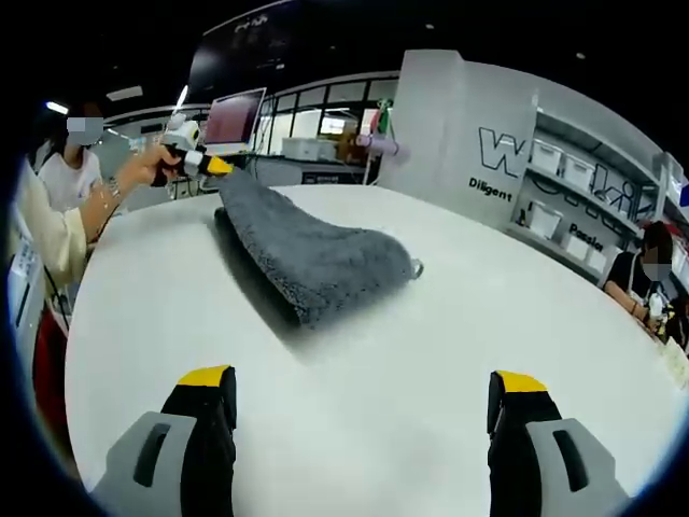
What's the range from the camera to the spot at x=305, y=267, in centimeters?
21.6 cm

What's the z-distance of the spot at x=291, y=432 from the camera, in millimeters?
113 mm

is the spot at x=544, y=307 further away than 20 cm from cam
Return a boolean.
True

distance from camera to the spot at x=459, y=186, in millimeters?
2298 mm

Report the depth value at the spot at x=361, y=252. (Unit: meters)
0.250 m

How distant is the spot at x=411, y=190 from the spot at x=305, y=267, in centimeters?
260.0 cm

